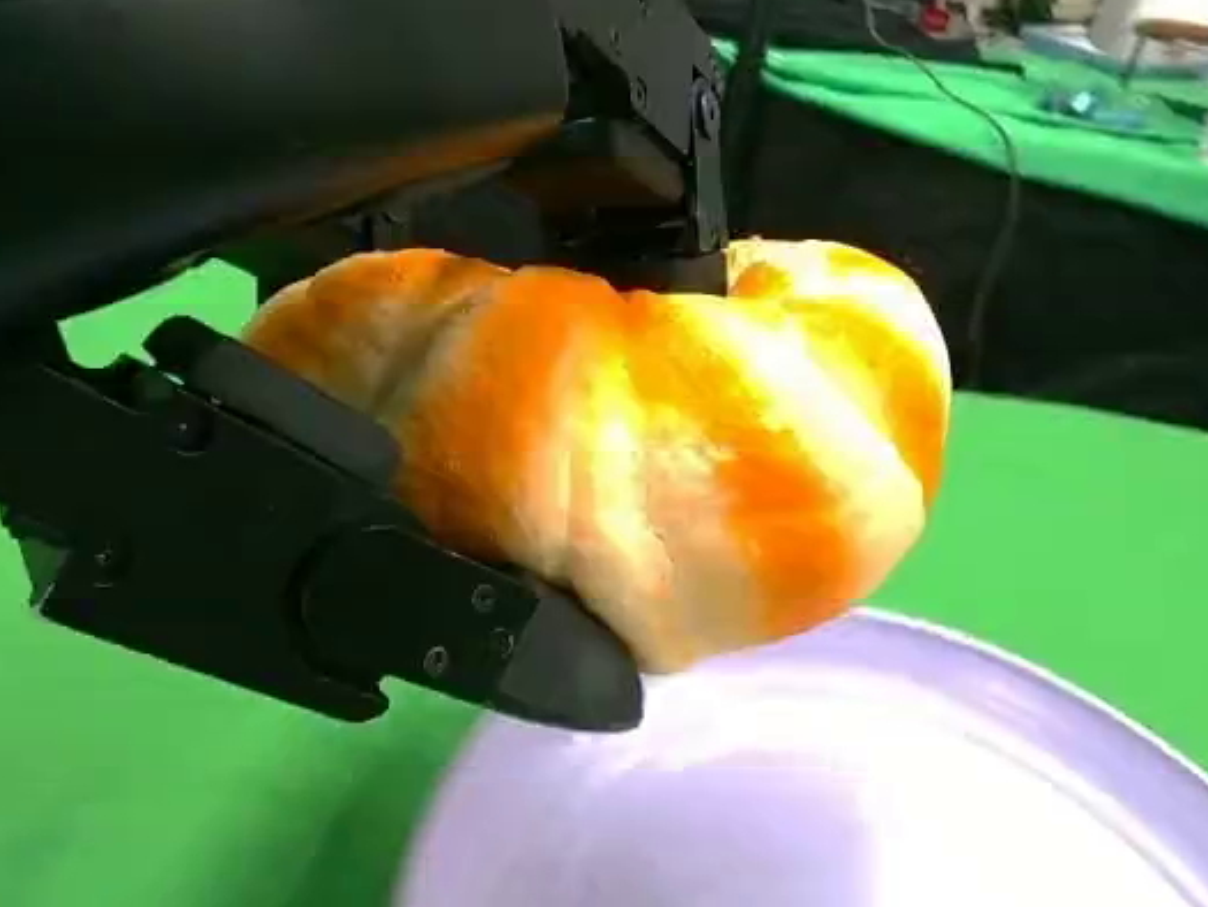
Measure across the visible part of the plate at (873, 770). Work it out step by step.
Real size ≈ 17.1 cm
Opposite edges: (452, 770), (1197, 770)
Apparent size = 1197 − 452 = 745 px
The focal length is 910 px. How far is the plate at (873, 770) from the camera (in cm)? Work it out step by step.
Distance = focal length × real size / apparent size = 910 × 17.1 / 745 = 20.9 cm
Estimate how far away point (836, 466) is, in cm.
11.5
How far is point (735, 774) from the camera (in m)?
0.22
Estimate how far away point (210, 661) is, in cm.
8.3
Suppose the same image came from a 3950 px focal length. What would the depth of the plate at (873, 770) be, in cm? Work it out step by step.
Distance = focal length × real size / apparent size = 3950 × 17.1 / 745 = 90.7 cm
